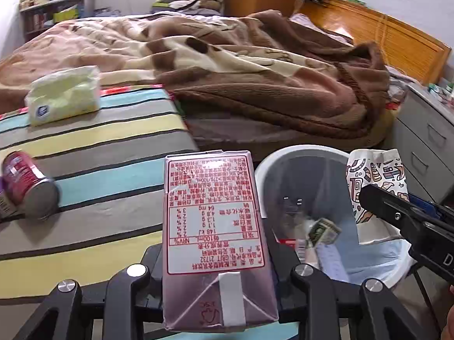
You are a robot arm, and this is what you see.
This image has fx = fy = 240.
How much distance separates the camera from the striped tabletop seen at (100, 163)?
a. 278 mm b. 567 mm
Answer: a.
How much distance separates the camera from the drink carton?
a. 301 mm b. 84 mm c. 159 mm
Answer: b.
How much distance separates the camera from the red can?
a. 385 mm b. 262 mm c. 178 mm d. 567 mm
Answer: c.
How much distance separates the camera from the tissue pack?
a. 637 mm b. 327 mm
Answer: b.
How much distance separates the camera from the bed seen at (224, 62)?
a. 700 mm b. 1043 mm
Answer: a.
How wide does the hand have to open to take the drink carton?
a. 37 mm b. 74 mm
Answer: a.
